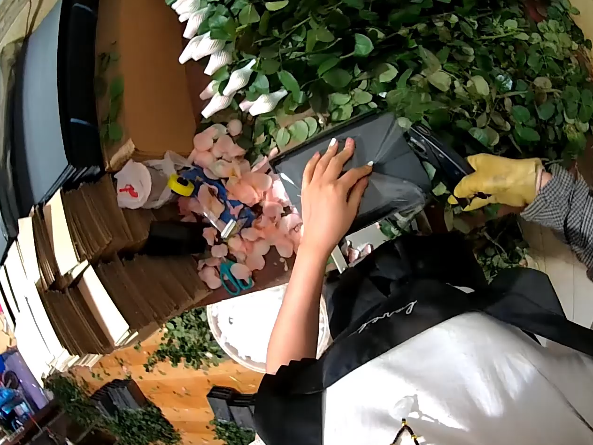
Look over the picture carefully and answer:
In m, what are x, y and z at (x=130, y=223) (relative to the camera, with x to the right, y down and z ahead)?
(-0.349, -0.002, 0.535)

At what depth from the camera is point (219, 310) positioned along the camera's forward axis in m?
1.26

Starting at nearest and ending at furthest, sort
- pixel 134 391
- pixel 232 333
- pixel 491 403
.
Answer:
pixel 491 403 → pixel 232 333 → pixel 134 391

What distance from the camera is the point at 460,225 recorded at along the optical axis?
19.76 inches

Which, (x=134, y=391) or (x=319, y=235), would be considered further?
(x=134, y=391)

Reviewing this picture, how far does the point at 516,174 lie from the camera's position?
0.898 ft

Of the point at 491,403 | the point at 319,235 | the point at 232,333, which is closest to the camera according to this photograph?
the point at 491,403

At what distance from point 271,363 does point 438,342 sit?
294 millimetres

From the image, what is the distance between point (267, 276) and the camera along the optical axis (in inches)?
26.43

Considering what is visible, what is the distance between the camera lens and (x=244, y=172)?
626 mm

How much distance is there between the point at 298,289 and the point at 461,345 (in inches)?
10.29

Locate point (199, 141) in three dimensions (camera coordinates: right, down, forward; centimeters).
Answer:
(-22.9, -18.8, 63.0)

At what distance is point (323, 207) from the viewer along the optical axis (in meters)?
0.40

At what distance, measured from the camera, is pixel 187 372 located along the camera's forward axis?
1.81 m

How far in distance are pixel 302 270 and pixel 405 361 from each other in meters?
0.23

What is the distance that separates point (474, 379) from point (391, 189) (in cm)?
31.8

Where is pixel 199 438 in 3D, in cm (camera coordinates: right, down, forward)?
(-90.5, 182.4, 187.6)

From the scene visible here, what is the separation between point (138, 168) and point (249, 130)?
0.26 metres

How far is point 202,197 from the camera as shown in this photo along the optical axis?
0.63 metres

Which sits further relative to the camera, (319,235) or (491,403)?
(319,235)

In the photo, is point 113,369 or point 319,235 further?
point 113,369

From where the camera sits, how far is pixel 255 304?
3.913 feet

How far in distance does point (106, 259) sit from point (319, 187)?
16.81 inches
